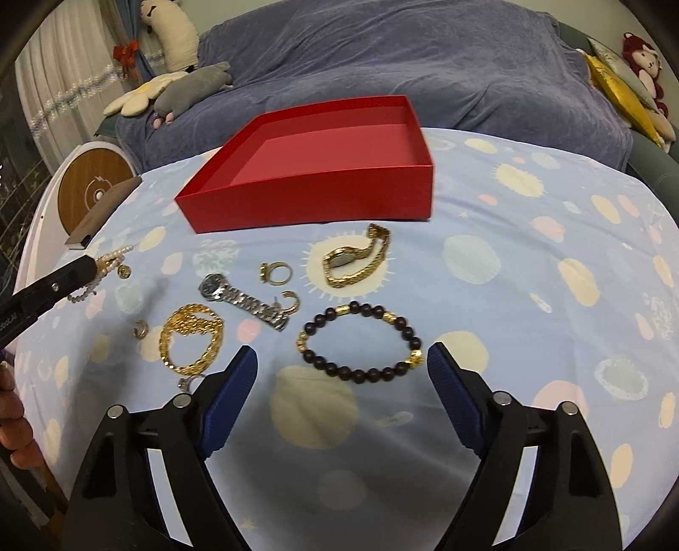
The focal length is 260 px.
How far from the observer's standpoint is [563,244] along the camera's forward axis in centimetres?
17.0

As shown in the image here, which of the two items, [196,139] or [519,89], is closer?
[519,89]

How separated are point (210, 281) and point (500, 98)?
87.4 centimetres

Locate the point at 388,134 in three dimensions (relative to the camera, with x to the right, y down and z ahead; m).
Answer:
(0.068, -0.198, 0.325)

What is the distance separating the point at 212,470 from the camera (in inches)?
4.27

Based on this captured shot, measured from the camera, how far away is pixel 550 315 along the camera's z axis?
0.446ft

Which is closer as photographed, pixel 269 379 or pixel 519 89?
pixel 269 379

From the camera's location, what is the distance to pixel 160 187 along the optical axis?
36.9 centimetres

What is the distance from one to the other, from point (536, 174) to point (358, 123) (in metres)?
0.268

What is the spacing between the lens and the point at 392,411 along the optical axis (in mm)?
123

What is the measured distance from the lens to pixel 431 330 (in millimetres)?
150

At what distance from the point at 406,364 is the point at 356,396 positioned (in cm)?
3.3

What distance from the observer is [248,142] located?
1.120ft

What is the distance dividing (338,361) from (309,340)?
0.024 meters

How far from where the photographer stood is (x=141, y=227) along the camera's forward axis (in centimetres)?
29.5

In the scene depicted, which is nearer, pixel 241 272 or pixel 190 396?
pixel 190 396

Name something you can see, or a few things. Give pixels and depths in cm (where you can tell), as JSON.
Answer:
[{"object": "gold ring", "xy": [276, 271]}, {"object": "gold watch", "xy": [354, 257], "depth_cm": 19.1}, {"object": "gold chain", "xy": [191, 339]}, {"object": "silver watch", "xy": [242, 299], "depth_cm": 18.4}, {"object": "dark bead bracelet", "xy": [361, 337]}]

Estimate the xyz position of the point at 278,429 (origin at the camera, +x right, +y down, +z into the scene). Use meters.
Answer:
(-0.034, 0.086, 0.124)
